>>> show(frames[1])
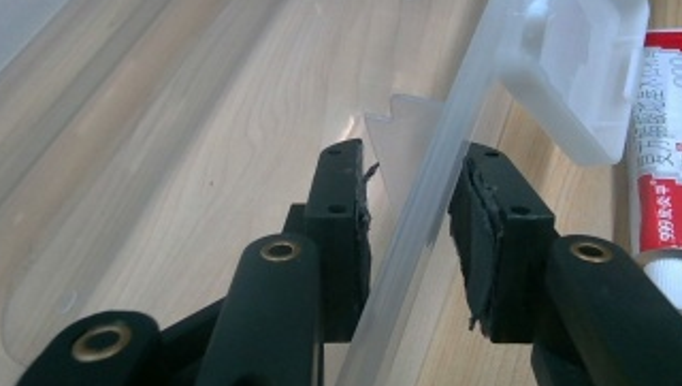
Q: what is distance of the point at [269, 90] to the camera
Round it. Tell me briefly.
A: Depth: 24 cm.
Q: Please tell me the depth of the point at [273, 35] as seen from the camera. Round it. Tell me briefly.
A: 26 cm from the camera.
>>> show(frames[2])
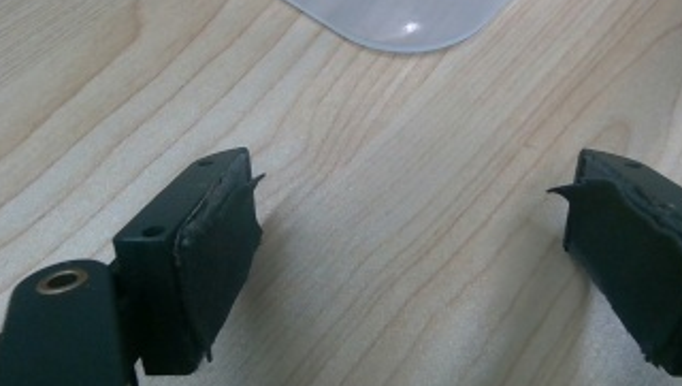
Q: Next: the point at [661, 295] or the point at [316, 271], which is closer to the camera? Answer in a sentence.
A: It looks like the point at [661, 295] is nearer.
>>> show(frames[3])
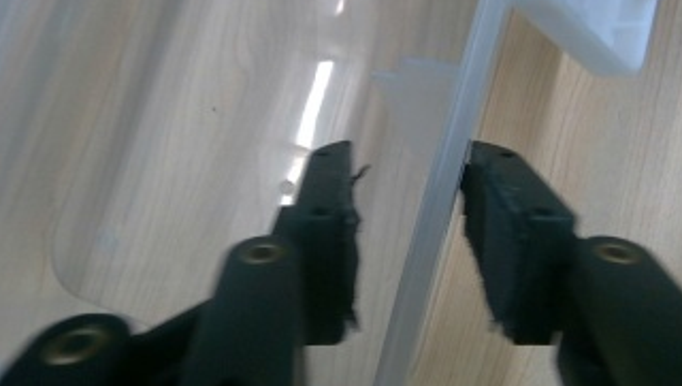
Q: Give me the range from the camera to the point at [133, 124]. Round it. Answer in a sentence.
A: Its depth is about 22 cm.
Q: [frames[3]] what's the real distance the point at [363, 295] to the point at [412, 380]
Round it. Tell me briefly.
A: About 4 cm, straight-line.
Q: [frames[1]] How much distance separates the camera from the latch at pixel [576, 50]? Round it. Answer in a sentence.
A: The depth is 12 cm.
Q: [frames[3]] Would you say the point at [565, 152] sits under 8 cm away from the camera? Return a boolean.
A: false
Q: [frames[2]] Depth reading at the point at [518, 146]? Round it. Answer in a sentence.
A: That's 11 cm.
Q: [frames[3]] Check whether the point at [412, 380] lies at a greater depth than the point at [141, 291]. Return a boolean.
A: false
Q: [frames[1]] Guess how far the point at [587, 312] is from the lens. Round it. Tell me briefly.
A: 6 cm.
